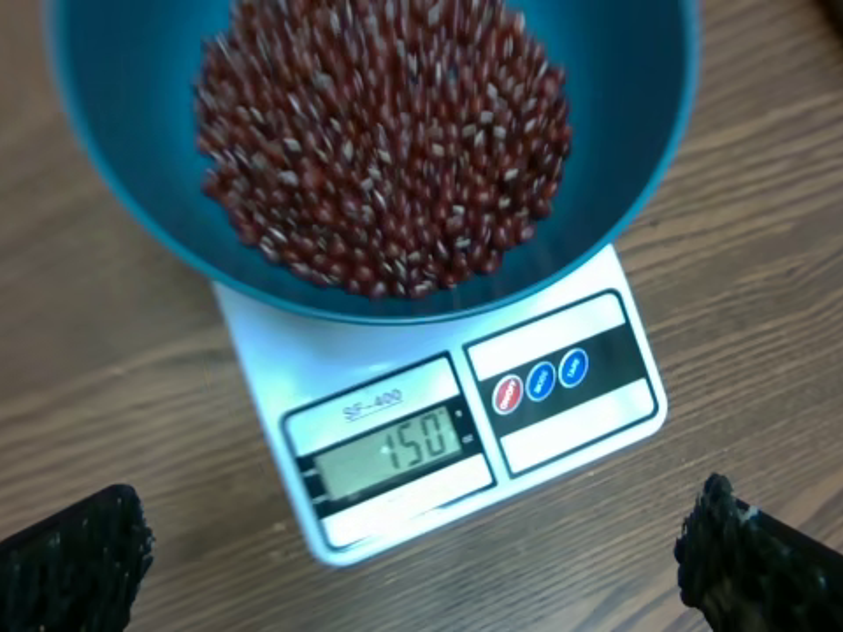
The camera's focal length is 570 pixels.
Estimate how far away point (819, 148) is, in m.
0.27
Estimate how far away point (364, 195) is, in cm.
18.6
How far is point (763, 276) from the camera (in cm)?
26.1
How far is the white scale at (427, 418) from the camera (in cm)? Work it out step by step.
Physical span ≈ 15.2 cm
Edge pixels: (264, 431), (632, 303)
Span in the image = √((632 - 264)² + (431 - 303)²) = 390 px
Distance from the camera = focal length × physical span / span in the image = 570 × 15.2 / 390 = 22.2 cm
